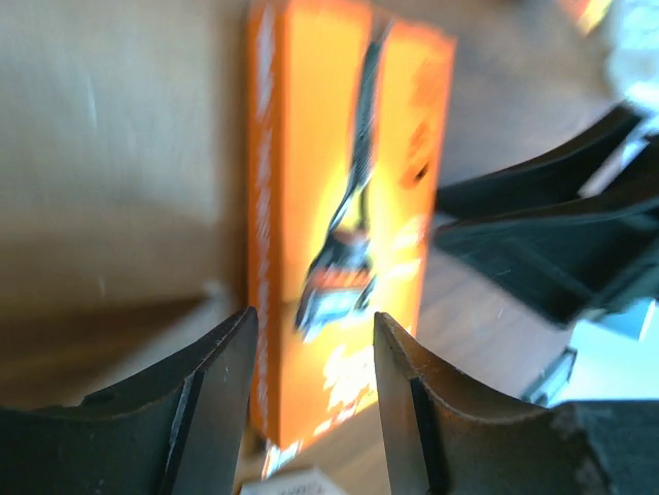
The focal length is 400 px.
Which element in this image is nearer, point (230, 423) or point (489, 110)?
point (230, 423)

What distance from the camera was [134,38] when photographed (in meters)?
0.114

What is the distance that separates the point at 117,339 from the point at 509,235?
0.175m

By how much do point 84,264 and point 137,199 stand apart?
2.5cm

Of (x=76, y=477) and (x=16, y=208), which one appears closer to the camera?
(x=76, y=477)

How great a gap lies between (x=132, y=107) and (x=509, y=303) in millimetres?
409

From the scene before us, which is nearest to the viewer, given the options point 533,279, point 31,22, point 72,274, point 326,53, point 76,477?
point 76,477

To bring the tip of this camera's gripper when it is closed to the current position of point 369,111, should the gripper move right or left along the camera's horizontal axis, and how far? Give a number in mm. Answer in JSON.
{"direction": "right", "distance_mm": 21}

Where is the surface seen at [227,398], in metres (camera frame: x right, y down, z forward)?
(-0.028, 0.038, 0.104)

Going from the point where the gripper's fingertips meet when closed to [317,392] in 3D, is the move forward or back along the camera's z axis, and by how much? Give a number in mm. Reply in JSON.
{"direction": "forward", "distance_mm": 35}

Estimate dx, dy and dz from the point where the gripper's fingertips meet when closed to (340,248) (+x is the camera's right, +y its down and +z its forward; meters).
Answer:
(0.010, -0.026, 0.022)

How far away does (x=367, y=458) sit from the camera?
284mm

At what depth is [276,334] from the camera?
158 millimetres

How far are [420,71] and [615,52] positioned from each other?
39.4 cm

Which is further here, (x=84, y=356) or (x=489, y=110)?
(x=489, y=110)

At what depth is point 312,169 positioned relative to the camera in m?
0.148

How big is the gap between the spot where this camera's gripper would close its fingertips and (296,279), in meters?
0.017

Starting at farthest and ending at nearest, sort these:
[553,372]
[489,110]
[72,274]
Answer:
1. [553,372]
2. [489,110]
3. [72,274]

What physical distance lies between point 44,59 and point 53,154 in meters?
0.024

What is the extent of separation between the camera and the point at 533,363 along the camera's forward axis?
59.3 cm

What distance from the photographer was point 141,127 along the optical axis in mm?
122

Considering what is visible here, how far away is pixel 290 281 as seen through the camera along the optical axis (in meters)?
0.155

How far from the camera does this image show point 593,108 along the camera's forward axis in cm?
47.0

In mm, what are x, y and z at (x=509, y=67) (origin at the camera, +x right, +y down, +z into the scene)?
(125, -132, 287)

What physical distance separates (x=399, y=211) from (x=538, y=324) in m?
0.446

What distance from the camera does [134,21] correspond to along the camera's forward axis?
0.113 meters

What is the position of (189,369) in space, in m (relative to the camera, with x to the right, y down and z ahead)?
(-0.032, 0.026, 0.087)
